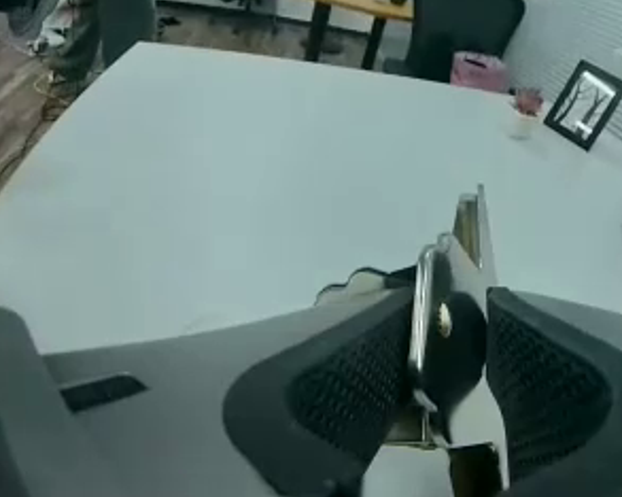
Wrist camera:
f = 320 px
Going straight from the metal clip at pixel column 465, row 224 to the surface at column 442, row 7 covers 48.5 inches.
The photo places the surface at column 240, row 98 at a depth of 14.9 inches.
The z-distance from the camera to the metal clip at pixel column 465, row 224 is 5.1 inches.
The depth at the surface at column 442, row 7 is 35.7 inches.
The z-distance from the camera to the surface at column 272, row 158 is 12.1 inches.
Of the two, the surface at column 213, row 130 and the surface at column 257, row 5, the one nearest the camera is the surface at column 213, row 130.
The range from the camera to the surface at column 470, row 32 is 37.6 inches.
